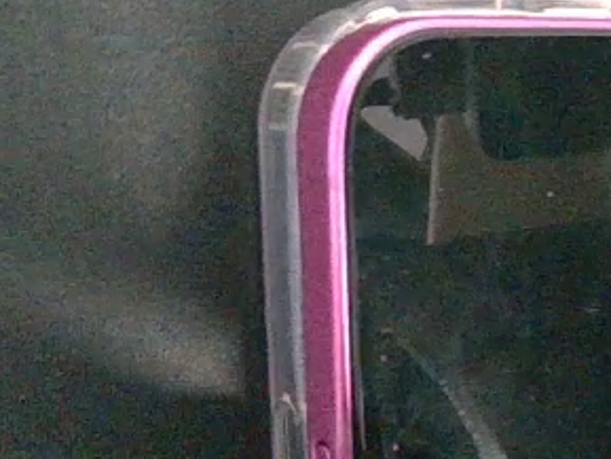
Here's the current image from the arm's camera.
**Question:** I want to know how far the spot at pixel column 193, row 218 is from the camera.
**Answer:** Close to 9.2 cm.

**Question:** I'm checking: the spot at pixel column 284, row 350 further than 20 cm from the camera?
**Answer:** No.

**Question:** Under 4 cm from the camera, the spot at pixel column 11, row 72?
**Answer:** No.

**Question:** Estimate the distance that separates the spot at pixel column 284, row 350 and the spot at pixel column 26, row 364.
**Answer:** 2.7 cm

**Question:** Tell me the distance from the camera to the spot at pixel column 26, row 364.
**Answer:** About 8.8 cm from the camera.

**Question:** How far back from the lens is the spot at pixel column 601, row 176?
**Answer:** I'd estimate 9.5 cm.

**Question:** Tell me the distance from the camera to the spot at pixel column 271, row 172.
**Answer:** That's 9.1 cm.

